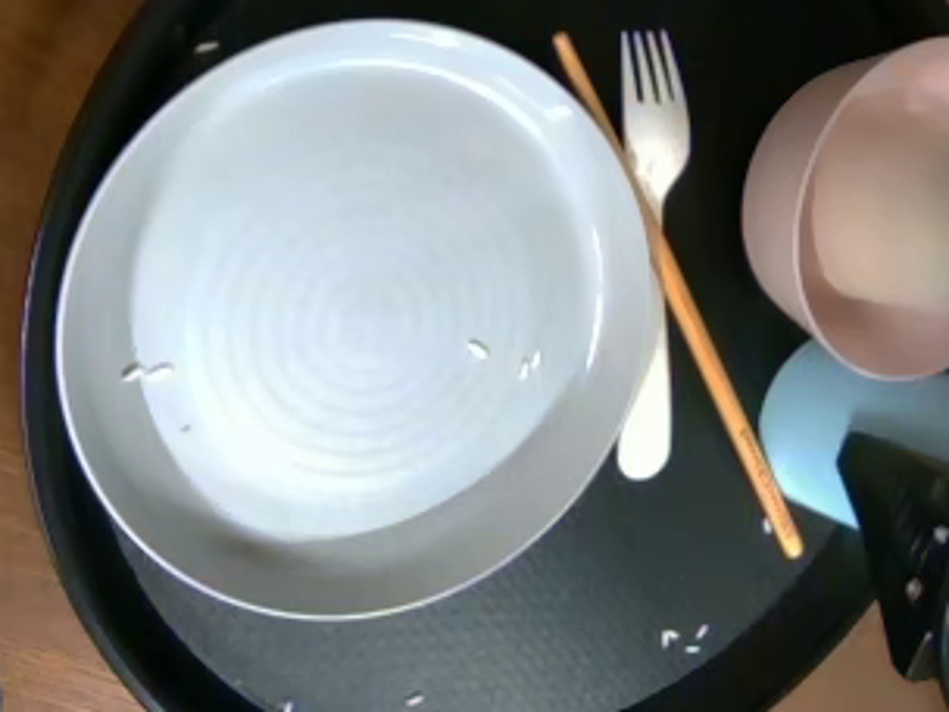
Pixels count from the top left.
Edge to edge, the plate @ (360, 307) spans 7.3 inches.
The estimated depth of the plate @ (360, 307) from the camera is 12.7 inches.
